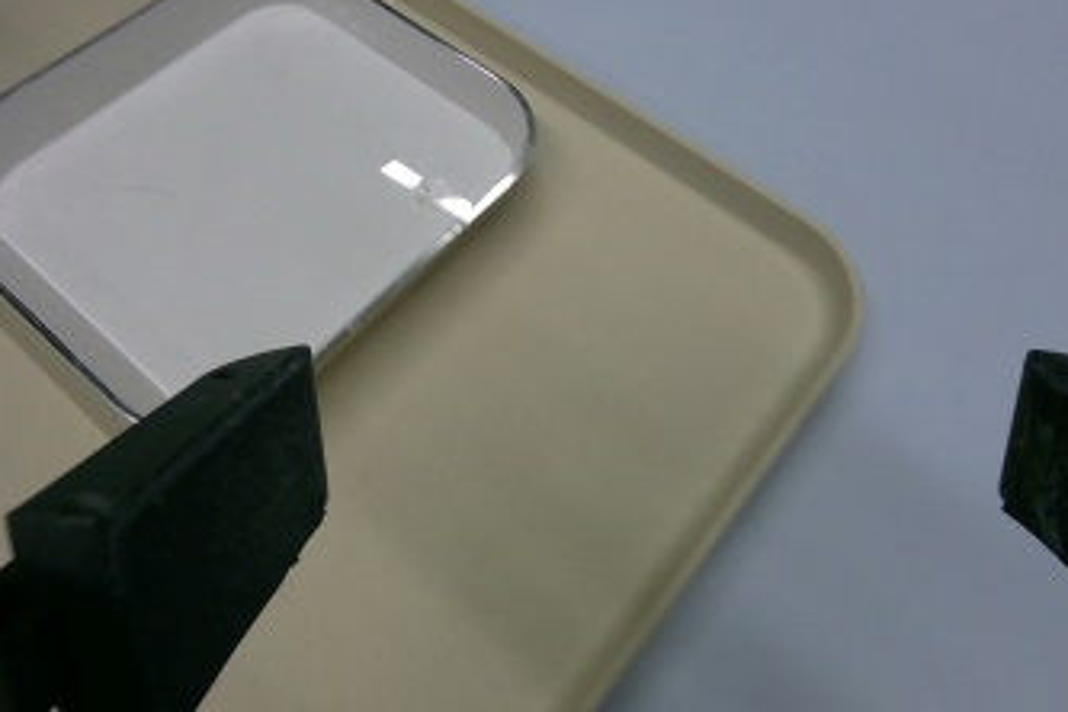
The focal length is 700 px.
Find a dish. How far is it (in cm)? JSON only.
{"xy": [222, 184], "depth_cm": 23.5}
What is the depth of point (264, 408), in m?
0.08
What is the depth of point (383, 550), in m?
0.19
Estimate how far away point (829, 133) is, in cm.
25.5
